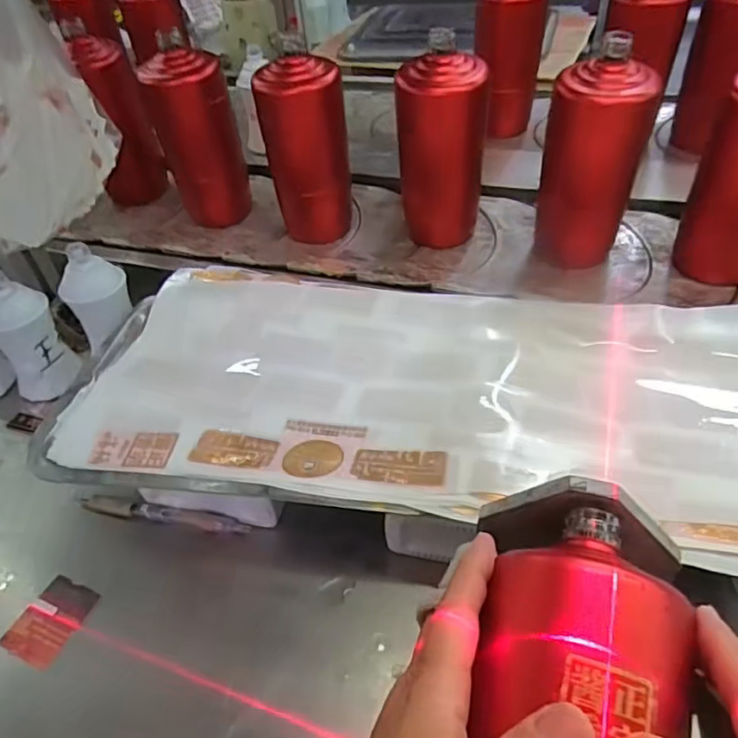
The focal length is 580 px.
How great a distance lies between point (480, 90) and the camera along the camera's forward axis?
512 mm

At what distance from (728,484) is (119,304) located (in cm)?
49.3

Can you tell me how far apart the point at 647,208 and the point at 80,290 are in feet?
1.875

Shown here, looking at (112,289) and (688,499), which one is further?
(112,289)

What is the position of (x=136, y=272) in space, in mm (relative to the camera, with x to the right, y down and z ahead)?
(-229, -95, 570)

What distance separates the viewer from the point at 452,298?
48.0 centimetres

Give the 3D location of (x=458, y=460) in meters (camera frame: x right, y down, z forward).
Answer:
(0.056, 0.058, 0.366)

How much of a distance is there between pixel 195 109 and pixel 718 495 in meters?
0.568

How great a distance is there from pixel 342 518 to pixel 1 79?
37.7 cm

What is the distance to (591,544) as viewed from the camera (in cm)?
26.3

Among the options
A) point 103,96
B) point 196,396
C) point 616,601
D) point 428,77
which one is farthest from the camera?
point 103,96

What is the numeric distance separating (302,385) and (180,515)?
0.423 feet

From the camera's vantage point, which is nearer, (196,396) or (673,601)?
(673,601)

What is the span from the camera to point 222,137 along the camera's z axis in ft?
2.032

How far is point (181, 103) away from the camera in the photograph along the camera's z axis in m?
0.579

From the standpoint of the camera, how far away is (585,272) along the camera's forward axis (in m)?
0.569

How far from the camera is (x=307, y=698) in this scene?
1.101 feet

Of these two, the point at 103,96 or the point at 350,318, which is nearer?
the point at 350,318

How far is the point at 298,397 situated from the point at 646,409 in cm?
24.7

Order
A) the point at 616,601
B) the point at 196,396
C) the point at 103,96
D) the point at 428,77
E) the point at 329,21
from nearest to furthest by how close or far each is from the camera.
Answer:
the point at 616,601 → the point at 196,396 → the point at 428,77 → the point at 103,96 → the point at 329,21

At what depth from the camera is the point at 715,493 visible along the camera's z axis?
0.346 m

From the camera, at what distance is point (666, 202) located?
619mm

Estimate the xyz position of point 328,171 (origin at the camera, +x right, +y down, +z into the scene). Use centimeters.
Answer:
(-4.1, -20.1, 58.7)
